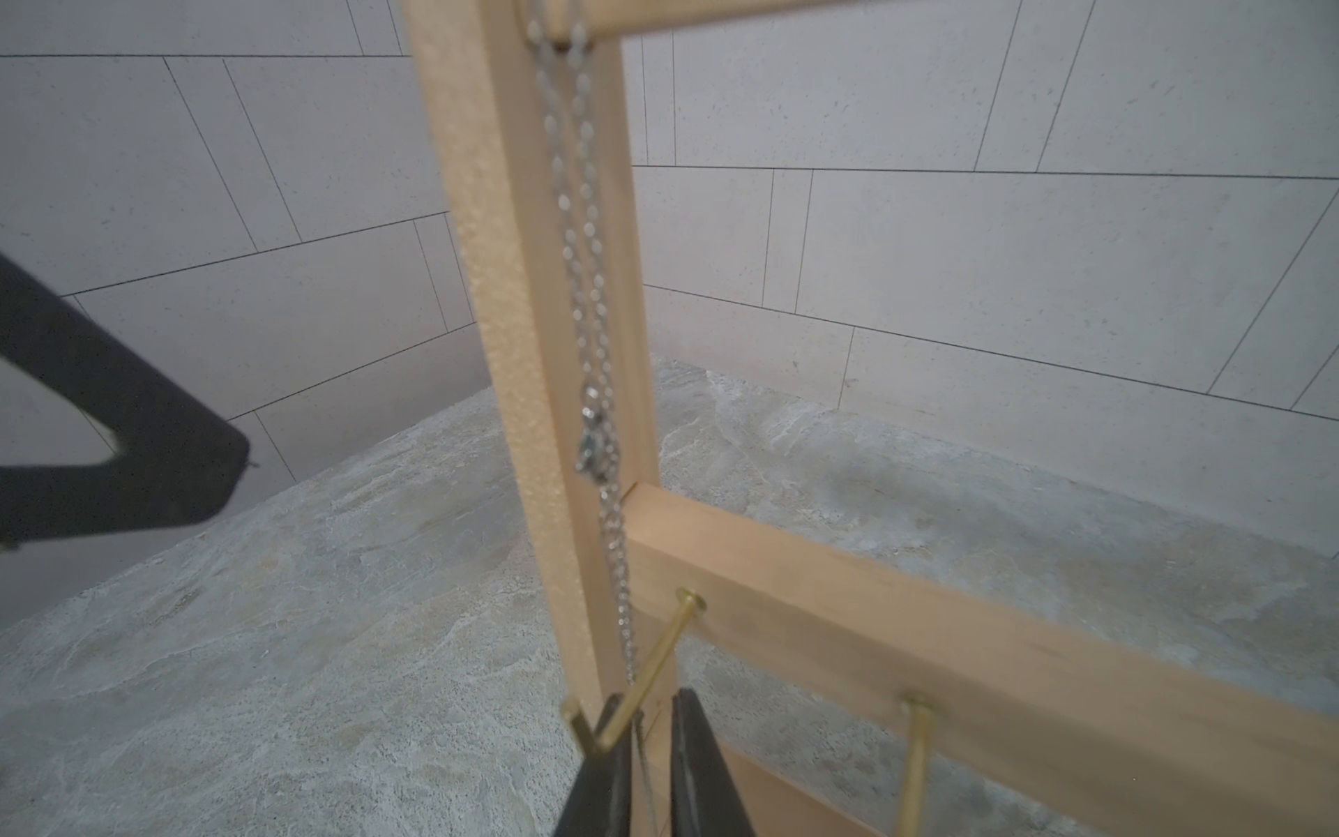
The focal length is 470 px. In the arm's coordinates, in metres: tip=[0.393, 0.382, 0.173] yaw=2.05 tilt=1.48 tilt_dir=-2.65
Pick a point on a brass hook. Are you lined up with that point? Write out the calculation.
Brass hook: pixel (653, 662)
Spot straight below the gripper: (651, 711)
Gap right in the image: about 0.002 m
Gap up in the image: about 0.000 m
Image right, in the arm's axes = (cos(yaw), sin(yaw)) = (cos(2.05), sin(2.05)) = (-0.461, 0.887)
Image up, in the arm's axes = (-sin(yaw), cos(yaw)) = (-0.887, -0.461)
Move = gap right * image right + gap up * image up = 0.002 * (-0.461, 0.887) + 0.000 * (-0.887, -0.461) = (-0.001, 0.002) m
Goal = tip + move = (0.393, 0.382) + (-0.001, 0.002) = (0.392, 0.384) m
Distance to move = sqrt((-0.001)^2 + 0.002^2) = 0.002 m
Lined up (within 0.02 m)? 0.002 < 0.02, so yes
